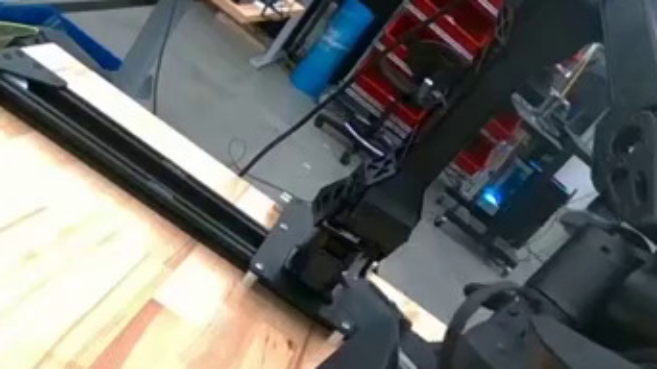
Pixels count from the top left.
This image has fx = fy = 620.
Estimate how far from the lens the surface at 219,125 is. Report lengths in metres. Depth: 3.213 m.
I'd like the distance from the camera to the surface at 294,298. Report lengths in metres. Looks like 0.635 m.
Is the surface at 256,346 further back in the scene than the surface at 559,156? Yes or no? No
If I'm looking through this camera, how far away is the surface at 644,77 (metres)? It's roughly 0.330 m from the lens.
Check: the surface at 456,147 nearer than 1.2 m to camera? Yes or no? Yes
Does the surface at 202,116 lie beyond 2 m of the camera? Yes or no? Yes
